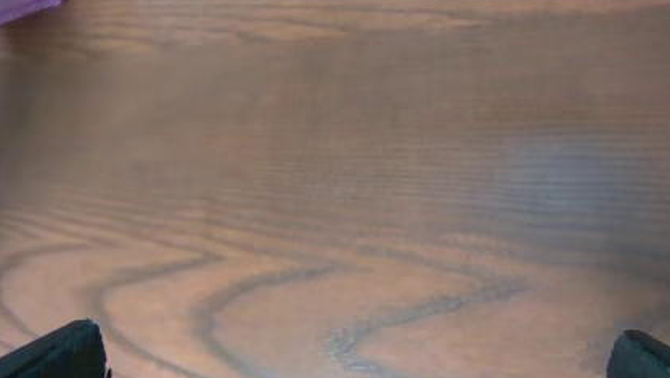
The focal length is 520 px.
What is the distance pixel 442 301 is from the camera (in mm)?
287

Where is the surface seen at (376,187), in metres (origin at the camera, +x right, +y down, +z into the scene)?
(0.027, -0.001, 0.330)

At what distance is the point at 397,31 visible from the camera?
14.81 inches

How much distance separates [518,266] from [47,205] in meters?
0.37

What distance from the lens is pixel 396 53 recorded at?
14.51 inches

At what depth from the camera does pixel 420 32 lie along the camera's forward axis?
0.37 metres

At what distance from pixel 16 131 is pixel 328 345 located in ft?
1.23

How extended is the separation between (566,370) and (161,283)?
0.840 feet

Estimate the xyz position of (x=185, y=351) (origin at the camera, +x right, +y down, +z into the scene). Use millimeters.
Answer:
(-94, 102, 332)

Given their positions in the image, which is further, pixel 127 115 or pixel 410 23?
pixel 127 115

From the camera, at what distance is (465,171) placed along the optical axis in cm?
31.4

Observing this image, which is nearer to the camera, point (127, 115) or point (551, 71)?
point (551, 71)

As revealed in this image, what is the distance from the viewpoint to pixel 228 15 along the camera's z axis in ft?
1.47

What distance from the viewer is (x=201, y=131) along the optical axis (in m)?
0.40

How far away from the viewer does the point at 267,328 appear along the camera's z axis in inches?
12.53

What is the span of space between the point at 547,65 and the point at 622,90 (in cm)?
4.7

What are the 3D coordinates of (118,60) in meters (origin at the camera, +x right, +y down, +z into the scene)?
(-0.197, -0.117, 0.476)

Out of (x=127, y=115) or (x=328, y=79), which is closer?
(x=328, y=79)

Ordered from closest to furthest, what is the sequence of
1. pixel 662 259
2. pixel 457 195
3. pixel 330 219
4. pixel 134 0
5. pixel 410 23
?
1. pixel 662 259
2. pixel 457 195
3. pixel 330 219
4. pixel 410 23
5. pixel 134 0

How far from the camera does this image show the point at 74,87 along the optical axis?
0.48 m

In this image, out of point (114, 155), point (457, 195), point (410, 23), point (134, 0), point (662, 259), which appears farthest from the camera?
point (134, 0)

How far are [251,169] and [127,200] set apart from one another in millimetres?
106

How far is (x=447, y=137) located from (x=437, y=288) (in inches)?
3.78
